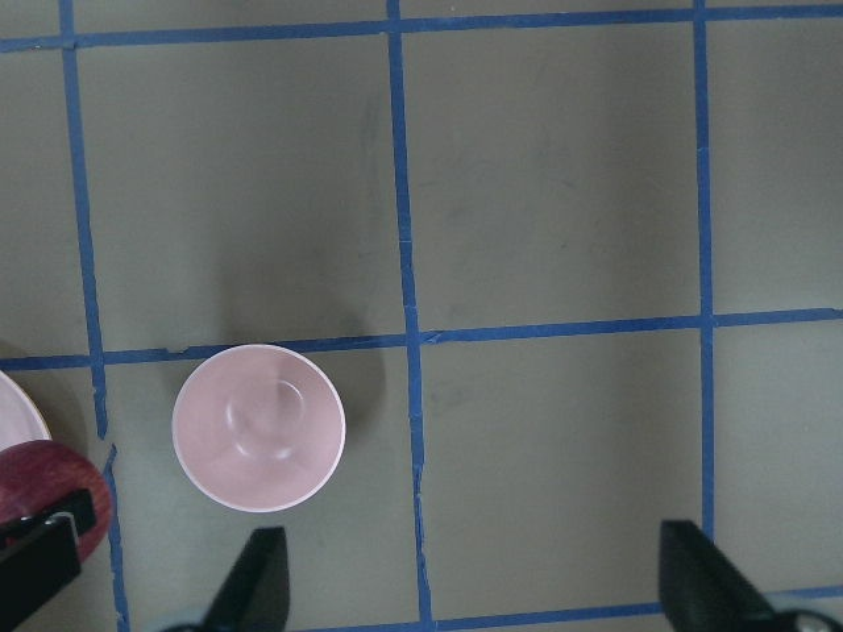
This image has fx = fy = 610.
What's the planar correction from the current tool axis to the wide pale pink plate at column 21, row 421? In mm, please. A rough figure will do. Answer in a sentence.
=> Move the gripper 323 mm to the left and 53 mm down.
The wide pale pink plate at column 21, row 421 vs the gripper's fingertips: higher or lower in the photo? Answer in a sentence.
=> The wide pale pink plate at column 21, row 421 is higher in the photo.
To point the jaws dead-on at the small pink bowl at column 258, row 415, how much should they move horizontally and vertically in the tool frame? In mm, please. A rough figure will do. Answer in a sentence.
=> It's 146 mm to the left and 53 mm down in the gripper's frame.
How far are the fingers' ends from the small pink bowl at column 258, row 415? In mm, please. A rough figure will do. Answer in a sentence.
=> From the end effector fingertips to the small pink bowl at column 258, row 415 it is 354 mm.
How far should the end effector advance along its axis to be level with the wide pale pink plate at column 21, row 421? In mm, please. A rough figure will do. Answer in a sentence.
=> The along-axis distance from the fingertips to the wide pale pink plate at column 21, row 421 works out to 298 mm.
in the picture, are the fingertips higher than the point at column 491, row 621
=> Yes.
